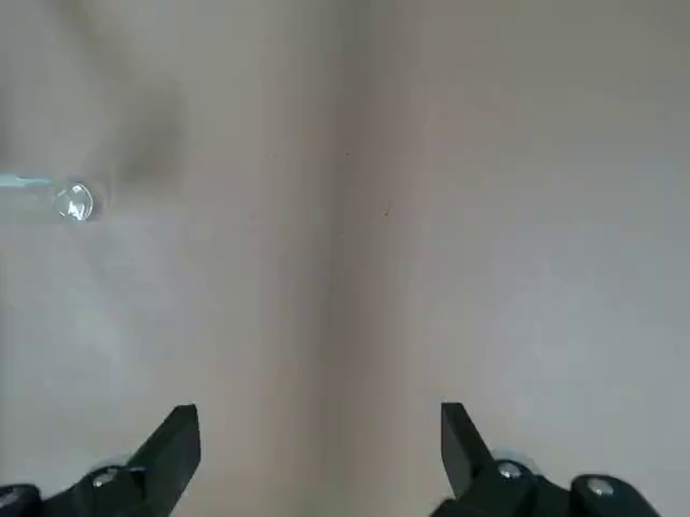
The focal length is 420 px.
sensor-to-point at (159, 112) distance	592mm
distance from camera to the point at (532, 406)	623mm
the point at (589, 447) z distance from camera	627mm
